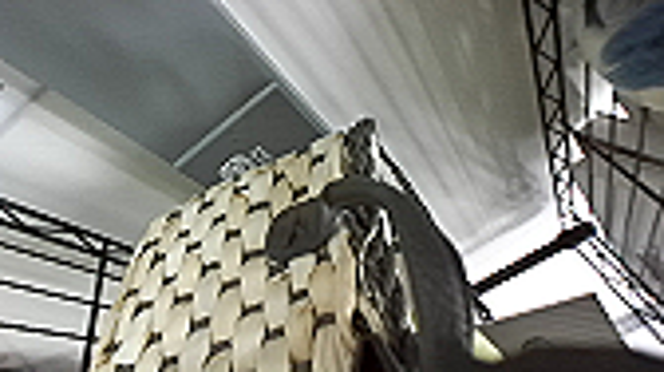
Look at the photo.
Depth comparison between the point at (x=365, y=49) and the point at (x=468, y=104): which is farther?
the point at (x=468, y=104)

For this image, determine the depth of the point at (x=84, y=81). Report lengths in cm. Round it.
25 cm

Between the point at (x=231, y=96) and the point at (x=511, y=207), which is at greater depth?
the point at (x=511, y=207)

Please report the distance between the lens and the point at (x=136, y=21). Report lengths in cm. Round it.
24 cm

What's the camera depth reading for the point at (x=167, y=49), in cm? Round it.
26 cm

